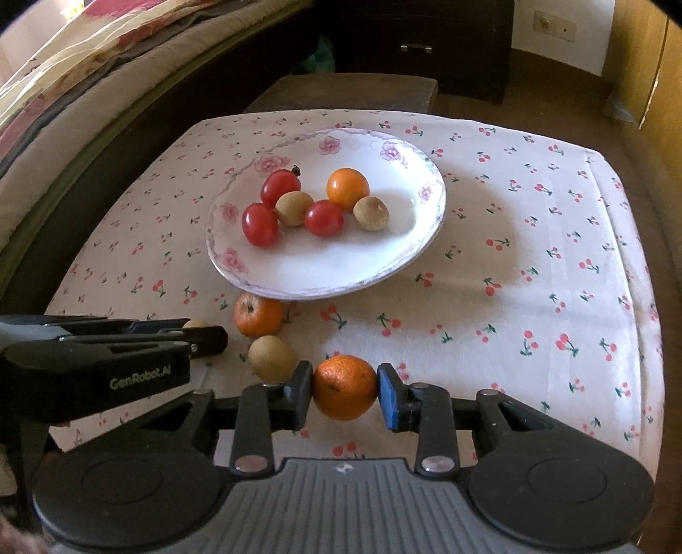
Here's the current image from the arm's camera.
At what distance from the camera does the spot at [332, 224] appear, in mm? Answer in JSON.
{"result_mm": 222}

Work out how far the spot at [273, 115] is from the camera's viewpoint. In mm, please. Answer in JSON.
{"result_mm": 365}

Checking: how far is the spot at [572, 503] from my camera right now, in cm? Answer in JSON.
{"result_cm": 3.7}

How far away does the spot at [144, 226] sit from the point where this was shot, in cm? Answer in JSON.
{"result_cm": 28.8}

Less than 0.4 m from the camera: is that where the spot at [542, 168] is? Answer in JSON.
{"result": true}

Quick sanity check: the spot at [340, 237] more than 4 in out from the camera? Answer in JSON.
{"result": true}

